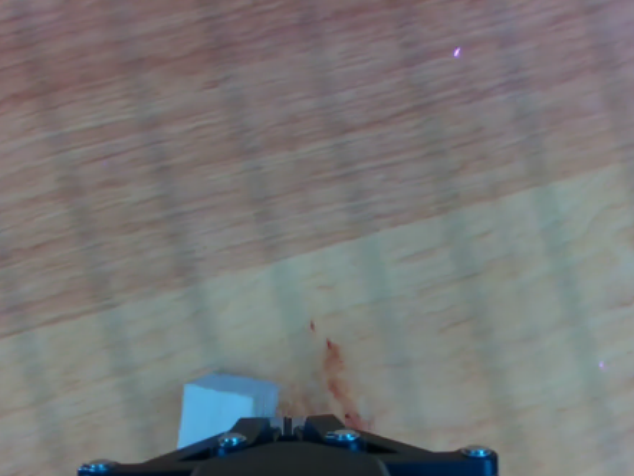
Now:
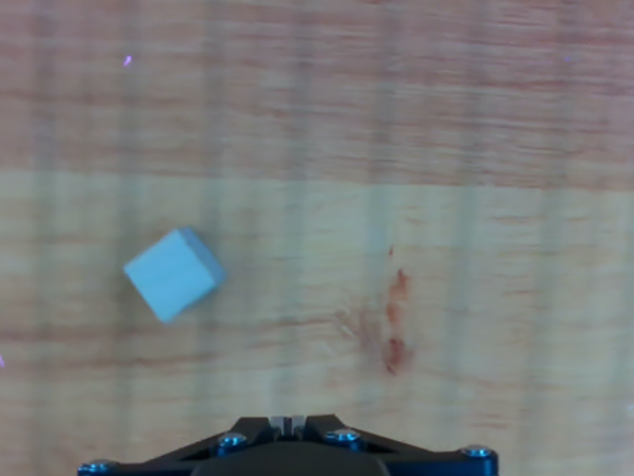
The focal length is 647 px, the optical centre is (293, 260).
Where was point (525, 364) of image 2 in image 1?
[487, 396]
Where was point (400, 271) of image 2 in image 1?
[328, 342]
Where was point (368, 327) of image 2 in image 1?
[317, 409]
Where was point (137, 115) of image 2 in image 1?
[13, 272]
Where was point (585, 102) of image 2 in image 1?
[452, 116]
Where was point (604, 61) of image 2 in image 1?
[456, 70]
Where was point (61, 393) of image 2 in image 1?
out of view
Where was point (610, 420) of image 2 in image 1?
[595, 426]
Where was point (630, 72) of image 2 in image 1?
[486, 73]
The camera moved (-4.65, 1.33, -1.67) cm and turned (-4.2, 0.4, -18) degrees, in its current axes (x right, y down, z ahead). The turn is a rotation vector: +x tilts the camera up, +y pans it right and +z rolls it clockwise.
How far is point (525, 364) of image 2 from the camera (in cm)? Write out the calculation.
Same point in image 1: (487, 396)
Lens distortion: small
Corrected for the turn = (487, 396) rotated by (4.2, -0.4, 18) degrees = (436, 399)
Parallax in x = 436 - 525 = -89 px
Pixels from centre = 436 - 293 = 143 px
Depth = (focal length * move right - pixels from centre * move ahead) / parallax = (647 * (-4.65) - 143 * (-1.67)) / (-89) = (-3008.55 - (-238.81)) / (-89) = -2769.74 / (-89) = 31.1 cm
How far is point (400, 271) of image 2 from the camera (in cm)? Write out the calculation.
Same point in image 1: (328, 342)
Lens distortion: small
Corrected for the turn = (328, 342) rotated by (4.2, -0.4, 18) degrees = (304, 301)
Parallax in x = 304 - 400 = -96 px
Pixels from centre = 304 - 293 = 11 px
Depth = (focal length * move right - pixels from centre * move ahead) / parallax = (647 * (-4.65) - 11 * (-1.67)) / (-96) = (-3008.55 - (-18.37)) / (-96) = -2990.18 / (-96) = 31.1 cm
